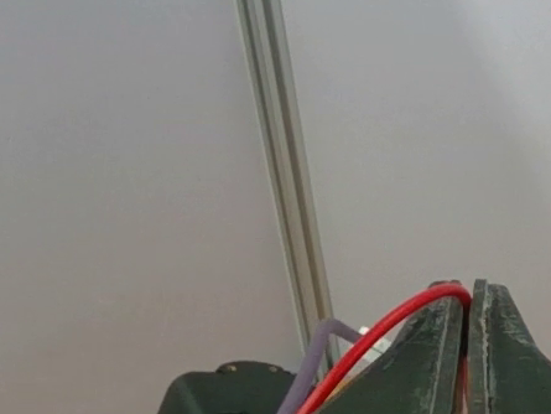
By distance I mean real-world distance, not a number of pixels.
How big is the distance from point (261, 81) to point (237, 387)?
487 mm

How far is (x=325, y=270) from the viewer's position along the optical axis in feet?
3.060

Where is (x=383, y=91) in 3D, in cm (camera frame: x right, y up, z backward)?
(9.6, 10.2, -70.2)

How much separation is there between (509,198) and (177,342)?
40.4cm

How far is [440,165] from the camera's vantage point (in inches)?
26.65

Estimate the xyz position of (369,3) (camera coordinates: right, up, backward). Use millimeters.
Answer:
(80, 171, -669)

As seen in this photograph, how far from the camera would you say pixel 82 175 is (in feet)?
2.464

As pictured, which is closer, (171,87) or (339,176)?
(171,87)

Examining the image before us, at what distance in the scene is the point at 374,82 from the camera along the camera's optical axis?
70.7 cm

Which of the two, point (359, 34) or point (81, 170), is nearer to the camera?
point (359, 34)

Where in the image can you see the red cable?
(396, 319)

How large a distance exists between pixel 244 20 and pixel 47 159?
0.712 feet

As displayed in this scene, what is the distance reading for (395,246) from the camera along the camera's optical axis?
2.595 feet

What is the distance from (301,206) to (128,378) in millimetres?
247

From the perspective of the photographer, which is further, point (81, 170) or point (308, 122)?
point (308, 122)

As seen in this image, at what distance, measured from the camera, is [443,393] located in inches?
3.53

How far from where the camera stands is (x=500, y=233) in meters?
0.647

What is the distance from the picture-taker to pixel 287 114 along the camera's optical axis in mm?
837
